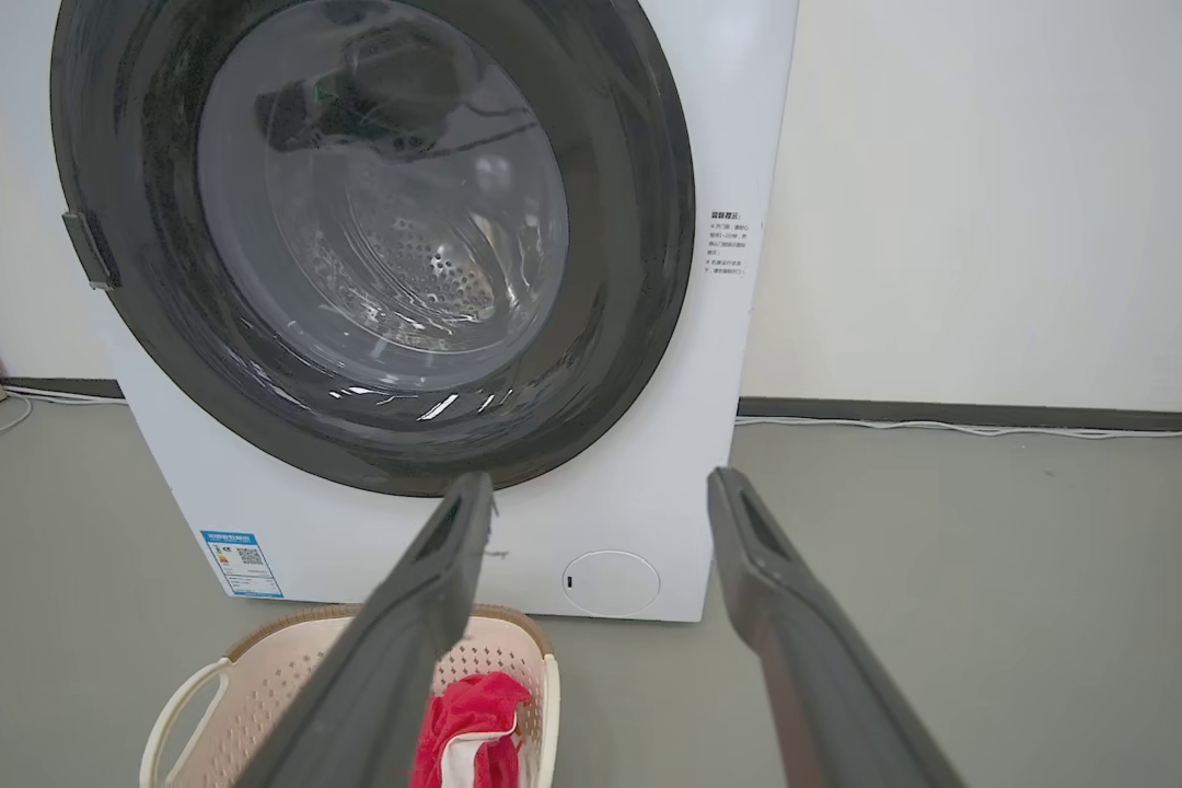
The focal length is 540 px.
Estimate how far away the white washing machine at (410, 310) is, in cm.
47.3
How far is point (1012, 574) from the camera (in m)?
0.685
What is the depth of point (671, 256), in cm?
39.5
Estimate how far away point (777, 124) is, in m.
0.378
